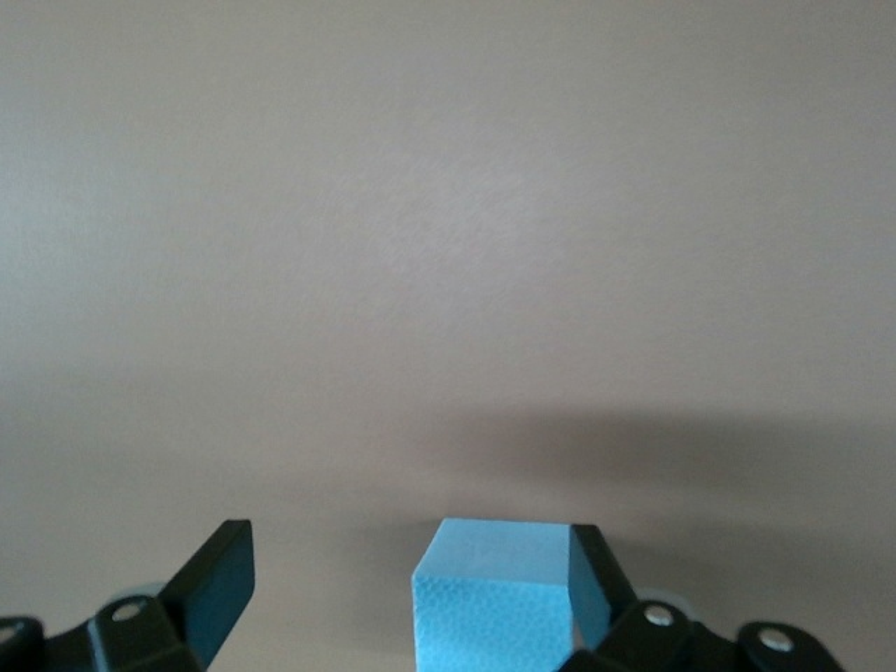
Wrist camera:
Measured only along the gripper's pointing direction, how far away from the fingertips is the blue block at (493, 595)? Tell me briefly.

2.9 cm forward.

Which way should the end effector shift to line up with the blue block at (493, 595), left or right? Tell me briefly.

From what I can see, right.

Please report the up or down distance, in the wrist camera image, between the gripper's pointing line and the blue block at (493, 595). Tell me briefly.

Looks like 3.8 cm down.

